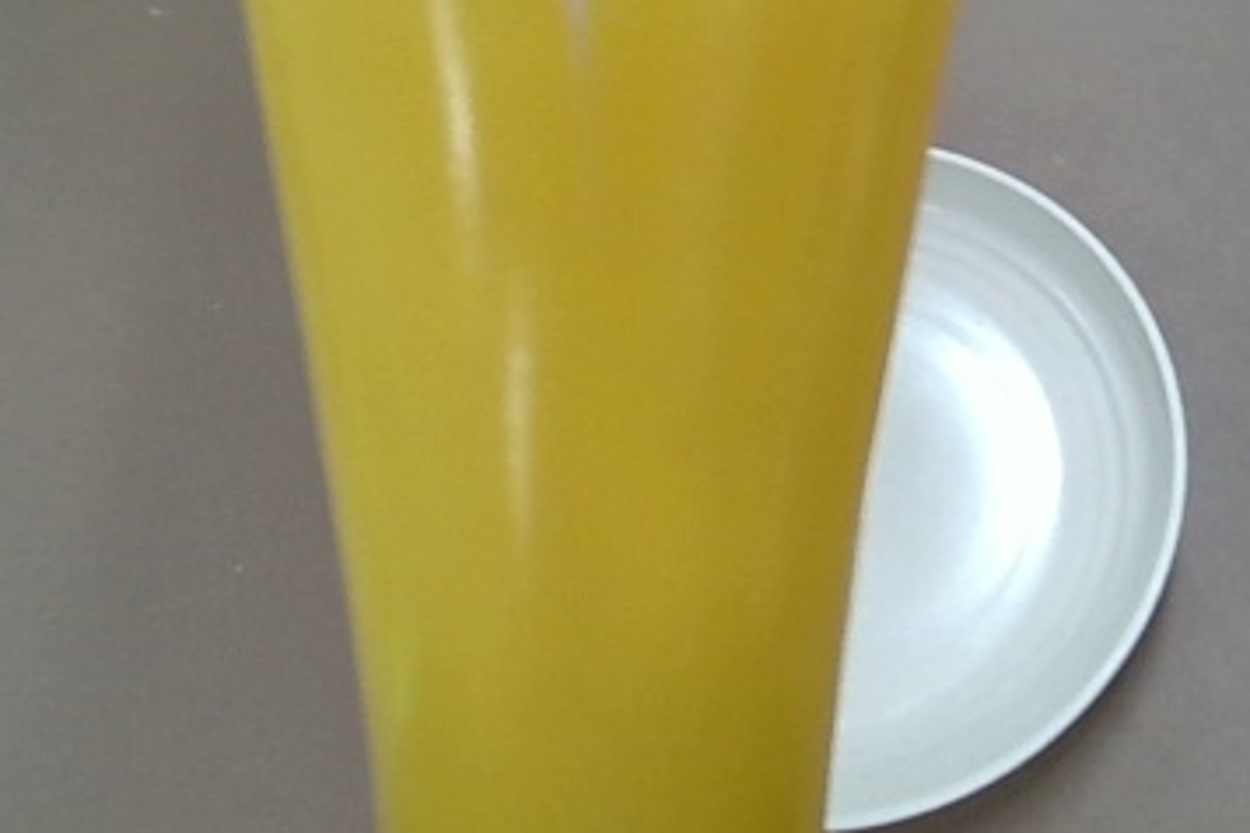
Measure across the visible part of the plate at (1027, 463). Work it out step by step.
Real size ≈ 15.4 cm
Opposite edges: (974, 787), (1073, 219)
Apparent size = sqrt((1073 - 974)^2 + (787 - 219)^2) = 577 px
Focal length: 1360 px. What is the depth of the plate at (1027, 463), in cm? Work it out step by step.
Distance = focal length * real size / apparent size = 1360 * 15.4 / 577 = 36.3 cm
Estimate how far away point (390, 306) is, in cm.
7.1
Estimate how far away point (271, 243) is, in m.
0.472
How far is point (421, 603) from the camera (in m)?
0.078
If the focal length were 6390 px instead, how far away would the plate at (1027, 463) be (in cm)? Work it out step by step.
Distance = focal length * real size / apparent size = 6390 * 15.4 / 577 = 170.5 cm
